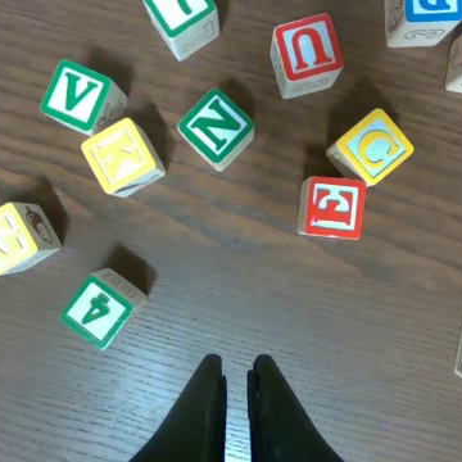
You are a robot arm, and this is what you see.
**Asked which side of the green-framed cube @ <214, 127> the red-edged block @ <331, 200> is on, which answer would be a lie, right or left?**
Left.

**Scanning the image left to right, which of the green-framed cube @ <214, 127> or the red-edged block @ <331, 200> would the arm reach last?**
The red-edged block.

